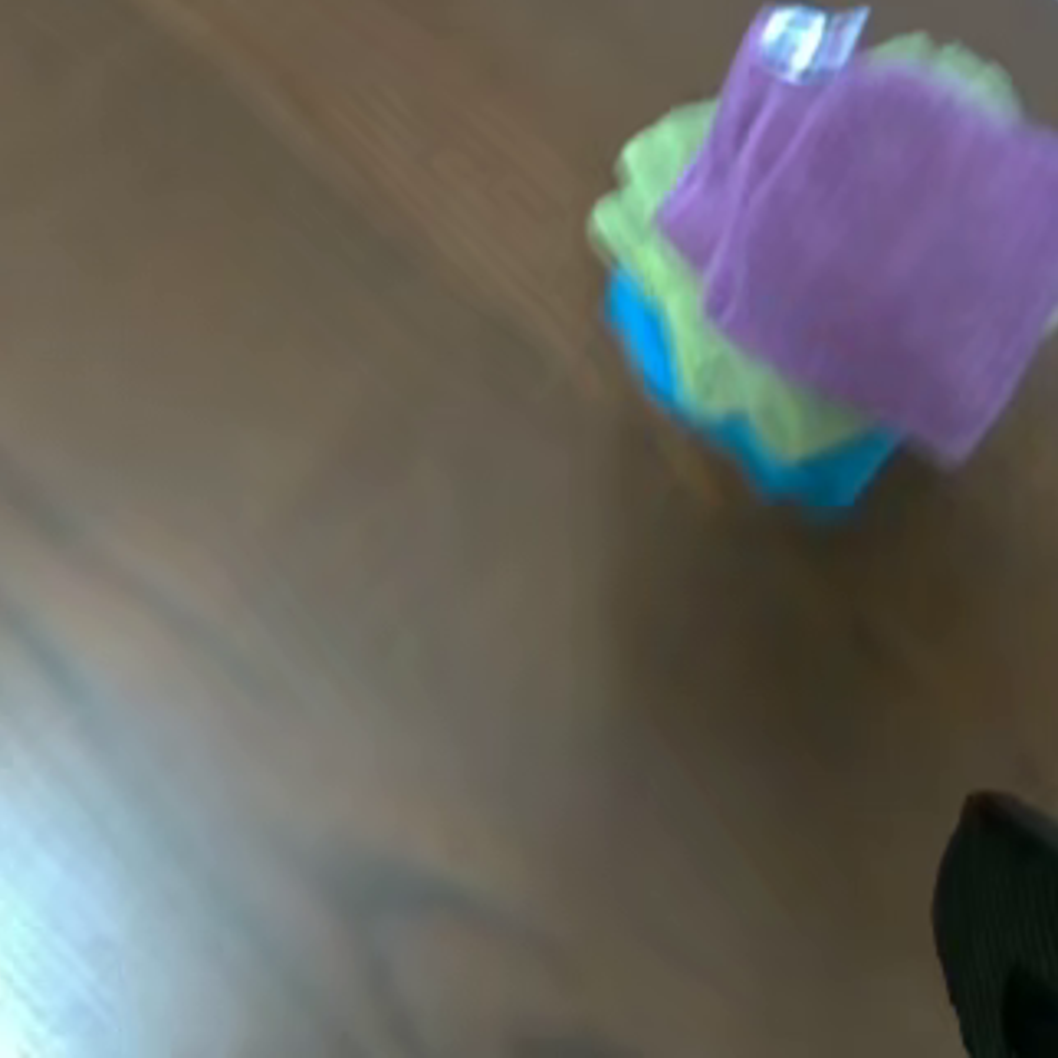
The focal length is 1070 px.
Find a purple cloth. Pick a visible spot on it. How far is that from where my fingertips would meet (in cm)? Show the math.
Where the fingertips would meet: at (430, 846), depth: about 9.5 cm
Purple cloth: at (905, 215), depth: about 37.7 cm
Forward = object depth - fingertip depth = 37.7 - 9.5 = 28.2 cm
Right of the fingertips: about 16.6 cm
Down from the fingertips: about -12.4 cm
Total distance = sqrt(forward^2 + right^2 + down^2) = sqrt(28.2^2 + 16.6^2 + (-12.4)^2) = 35.0 cm
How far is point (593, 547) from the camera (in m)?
0.452
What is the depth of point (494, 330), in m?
0.471
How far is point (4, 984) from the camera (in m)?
0.388
